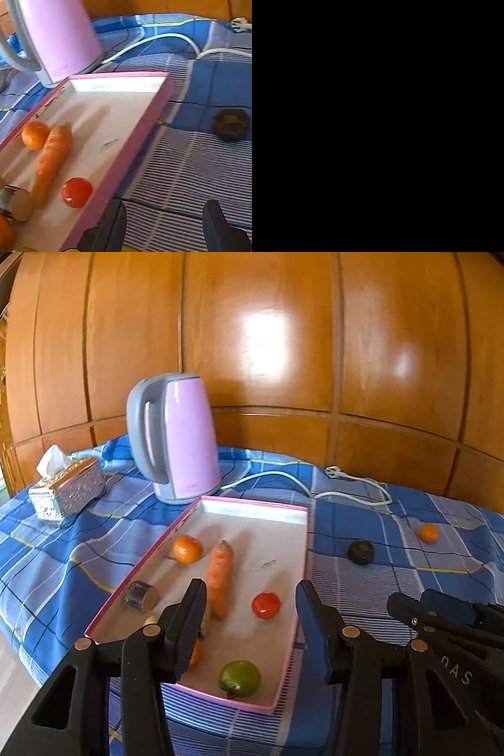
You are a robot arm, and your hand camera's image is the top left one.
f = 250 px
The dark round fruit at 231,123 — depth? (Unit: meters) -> The depth is 0.254 m.
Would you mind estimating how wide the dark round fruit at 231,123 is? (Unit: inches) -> The dark round fruit at 231,123: about 1.6 in.
